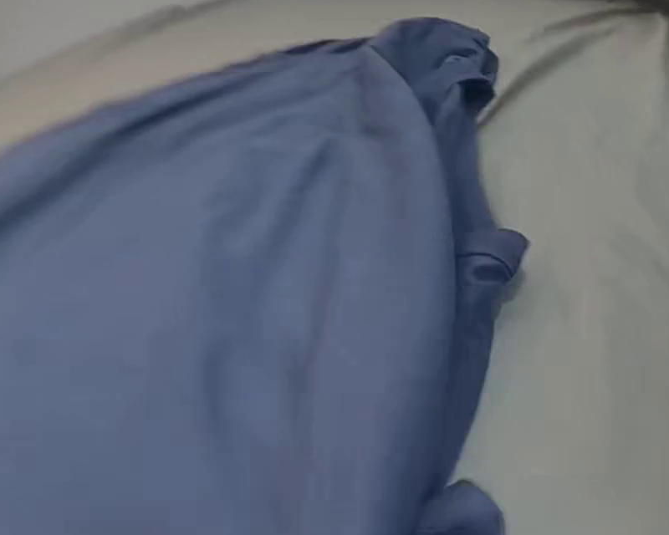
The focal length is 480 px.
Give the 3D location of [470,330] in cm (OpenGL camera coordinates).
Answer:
(4.9, -2.2, -16.7)

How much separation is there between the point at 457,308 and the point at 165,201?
0.17 meters

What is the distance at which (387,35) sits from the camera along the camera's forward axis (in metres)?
0.37

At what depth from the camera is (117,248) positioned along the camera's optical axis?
235mm

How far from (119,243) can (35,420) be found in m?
0.10

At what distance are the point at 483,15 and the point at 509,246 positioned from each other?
592 millimetres

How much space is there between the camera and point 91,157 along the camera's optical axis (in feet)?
1.00

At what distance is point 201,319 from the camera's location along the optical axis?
19.2 cm

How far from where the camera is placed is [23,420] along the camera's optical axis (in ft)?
0.55

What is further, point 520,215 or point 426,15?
point 426,15

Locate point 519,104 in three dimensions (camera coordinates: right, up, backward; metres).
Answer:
(0.134, 0.128, -0.333)

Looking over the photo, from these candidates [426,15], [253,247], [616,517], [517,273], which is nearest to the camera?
[616,517]

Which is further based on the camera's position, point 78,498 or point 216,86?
point 216,86

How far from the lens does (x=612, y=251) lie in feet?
0.63

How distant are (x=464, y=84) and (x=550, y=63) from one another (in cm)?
15.4

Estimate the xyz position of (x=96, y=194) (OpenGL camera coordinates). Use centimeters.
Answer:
(-14.6, 5.2, -27.6)

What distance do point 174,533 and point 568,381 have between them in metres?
0.14

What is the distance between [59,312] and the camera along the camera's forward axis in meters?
0.21

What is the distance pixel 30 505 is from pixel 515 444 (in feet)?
0.59

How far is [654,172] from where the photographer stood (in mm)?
241

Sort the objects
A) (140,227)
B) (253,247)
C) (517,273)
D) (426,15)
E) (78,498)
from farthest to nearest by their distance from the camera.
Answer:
(426,15), (140,227), (253,247), (517,273), (78,498)

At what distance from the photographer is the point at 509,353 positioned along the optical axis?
16.1 centimetres

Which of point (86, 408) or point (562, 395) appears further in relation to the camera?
point (86, 408)
